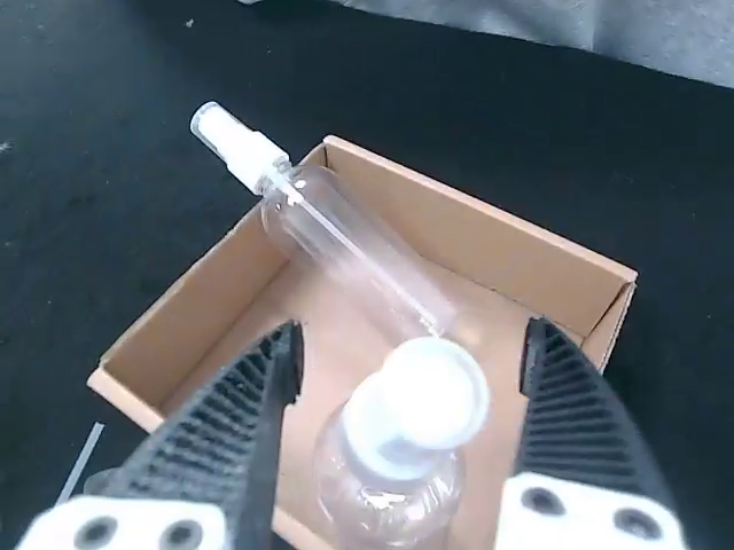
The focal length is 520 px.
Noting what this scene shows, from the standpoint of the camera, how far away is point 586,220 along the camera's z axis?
0.28 metres

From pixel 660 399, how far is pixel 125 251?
273 millimetres

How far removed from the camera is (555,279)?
0.22 m

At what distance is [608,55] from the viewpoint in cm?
36.3

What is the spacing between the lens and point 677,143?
1.034 feet

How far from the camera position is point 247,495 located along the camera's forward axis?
8.2 centimetres

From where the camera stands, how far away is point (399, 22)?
0.40 m

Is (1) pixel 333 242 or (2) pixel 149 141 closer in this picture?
(1) pixel 333 242

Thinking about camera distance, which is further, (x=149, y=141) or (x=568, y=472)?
(x=149, y=141)

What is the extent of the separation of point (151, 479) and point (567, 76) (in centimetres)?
36.4

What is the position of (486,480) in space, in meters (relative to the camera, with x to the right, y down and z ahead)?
(0.051, 0.086, 0.212)

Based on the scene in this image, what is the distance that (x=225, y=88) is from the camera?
36.6 centimetres

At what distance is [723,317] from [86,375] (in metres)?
0.30

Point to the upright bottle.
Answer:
(396, 482)

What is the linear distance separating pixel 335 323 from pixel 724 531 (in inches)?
7.04

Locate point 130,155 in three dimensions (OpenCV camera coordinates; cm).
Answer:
(-14.5, -7.2, 33.1)

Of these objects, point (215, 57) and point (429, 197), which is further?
point (215, 57)

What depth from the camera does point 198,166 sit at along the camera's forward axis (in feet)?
1.06
